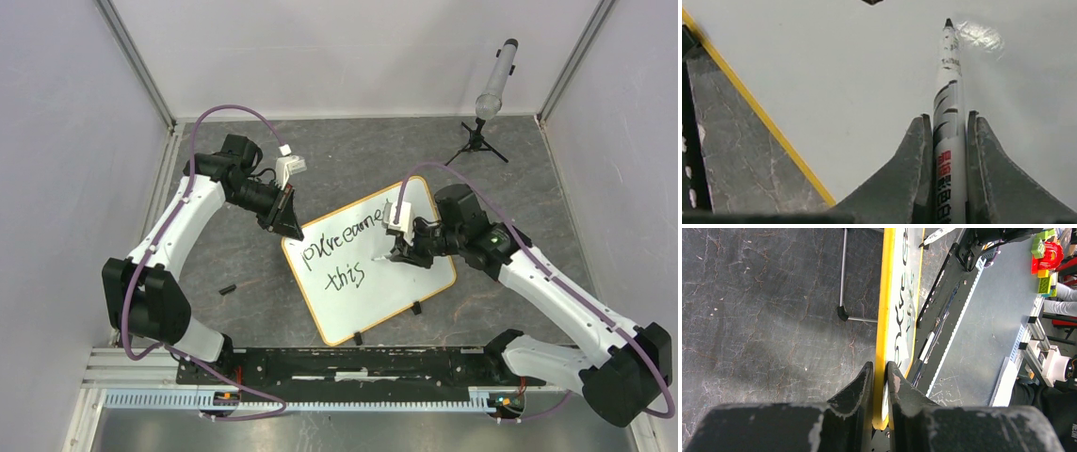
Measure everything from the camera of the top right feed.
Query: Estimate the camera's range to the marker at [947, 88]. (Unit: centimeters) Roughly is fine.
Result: It's 15 centimeters away.
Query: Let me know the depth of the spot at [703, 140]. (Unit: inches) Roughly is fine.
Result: Estimated at 13 inches.
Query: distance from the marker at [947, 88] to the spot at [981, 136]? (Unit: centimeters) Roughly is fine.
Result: Best guess: 3 centimeters.
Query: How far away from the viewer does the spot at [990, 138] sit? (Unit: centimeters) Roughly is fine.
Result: It's roughly 12 centimeters from the lens.
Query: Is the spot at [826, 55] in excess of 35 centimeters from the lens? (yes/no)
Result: no
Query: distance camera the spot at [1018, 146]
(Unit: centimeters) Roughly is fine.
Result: Estimated at 20 centimeters.
